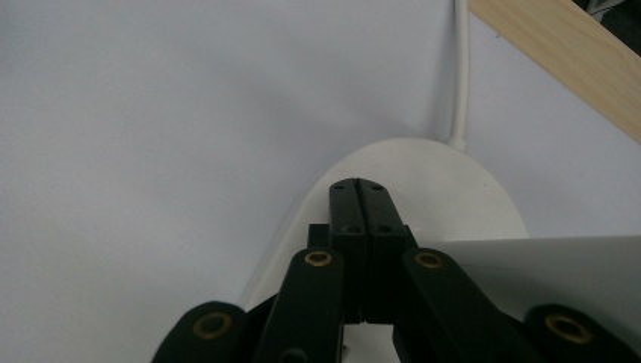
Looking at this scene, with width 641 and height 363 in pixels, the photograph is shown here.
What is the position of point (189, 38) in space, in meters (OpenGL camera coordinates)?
(-0.057, 0.062, -0.142)

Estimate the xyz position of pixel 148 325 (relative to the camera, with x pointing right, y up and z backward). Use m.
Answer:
(-0.062, -0.052, -0.118)

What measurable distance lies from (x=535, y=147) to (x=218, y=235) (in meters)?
0.17

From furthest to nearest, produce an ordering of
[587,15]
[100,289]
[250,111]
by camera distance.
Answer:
[587,15] > [250,111] > [100,289]

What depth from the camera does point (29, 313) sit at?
110 mm

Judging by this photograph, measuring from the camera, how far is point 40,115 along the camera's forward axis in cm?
12.2

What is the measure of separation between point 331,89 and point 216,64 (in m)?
0.05

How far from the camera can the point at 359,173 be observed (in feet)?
0.37

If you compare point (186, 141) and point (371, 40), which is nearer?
point (186, 141)

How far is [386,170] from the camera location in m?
0.12

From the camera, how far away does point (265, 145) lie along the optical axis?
0.464ft

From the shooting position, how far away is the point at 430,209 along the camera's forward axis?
0.12 metres

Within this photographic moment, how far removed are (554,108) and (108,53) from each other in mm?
228

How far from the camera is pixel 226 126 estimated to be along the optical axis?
0.14m

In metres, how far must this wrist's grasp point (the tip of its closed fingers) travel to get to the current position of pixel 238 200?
0.05

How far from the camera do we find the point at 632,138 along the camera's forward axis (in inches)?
7.80

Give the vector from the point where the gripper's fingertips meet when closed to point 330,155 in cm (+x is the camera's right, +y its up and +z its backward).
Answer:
(-0.4, 1.8, -3.6)

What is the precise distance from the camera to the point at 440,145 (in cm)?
13.4

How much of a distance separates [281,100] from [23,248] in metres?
0.11

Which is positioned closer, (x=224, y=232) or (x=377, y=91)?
(x=224, y=232)

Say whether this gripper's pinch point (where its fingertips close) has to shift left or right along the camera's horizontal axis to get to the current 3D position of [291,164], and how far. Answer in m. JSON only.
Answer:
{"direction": "left", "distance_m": 0.021}

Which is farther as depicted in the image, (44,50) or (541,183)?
(541,183)

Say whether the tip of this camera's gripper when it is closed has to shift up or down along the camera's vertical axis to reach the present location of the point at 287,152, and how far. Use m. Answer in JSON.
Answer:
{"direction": "up", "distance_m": 0.019}

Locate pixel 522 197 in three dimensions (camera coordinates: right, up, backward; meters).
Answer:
(0.106, -0.008, -0.171)

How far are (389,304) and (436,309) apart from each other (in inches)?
0.84

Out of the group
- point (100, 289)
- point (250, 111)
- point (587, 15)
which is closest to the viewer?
point (100, 289)

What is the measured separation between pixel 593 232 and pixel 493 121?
8.2 centimetres
